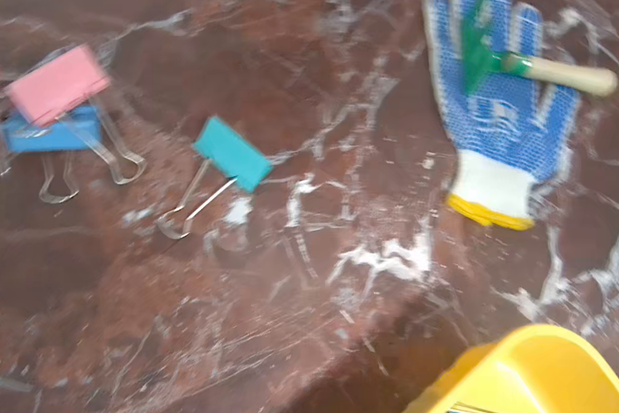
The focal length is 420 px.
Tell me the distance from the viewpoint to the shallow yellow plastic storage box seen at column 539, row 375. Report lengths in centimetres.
29.5
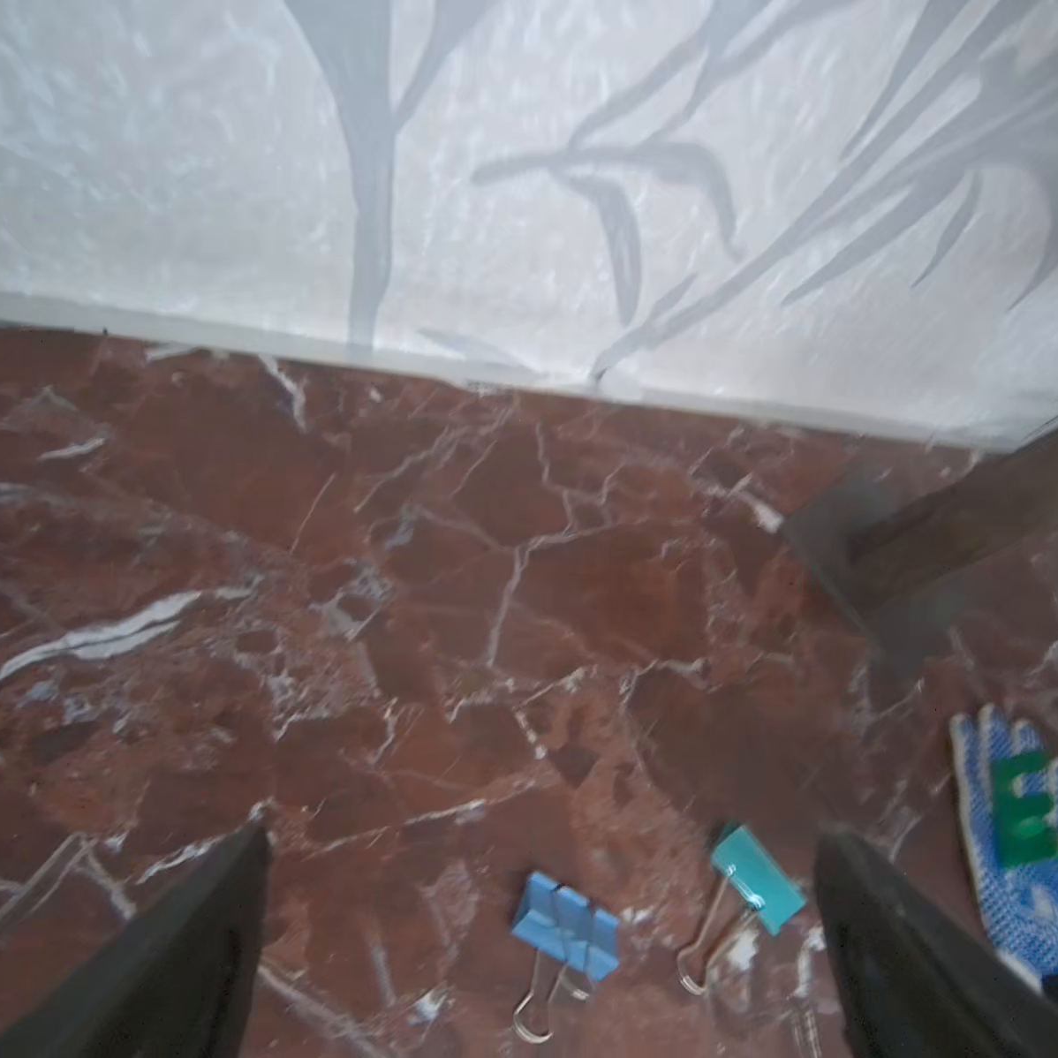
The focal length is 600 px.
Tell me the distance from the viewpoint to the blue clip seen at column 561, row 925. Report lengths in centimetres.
29.0
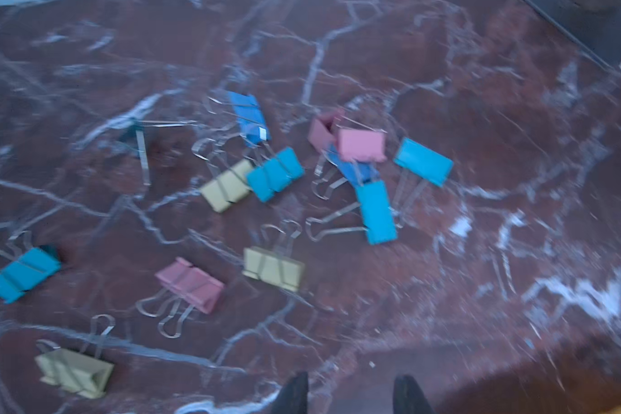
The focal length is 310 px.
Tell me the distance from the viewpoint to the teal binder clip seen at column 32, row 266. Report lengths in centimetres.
27.7
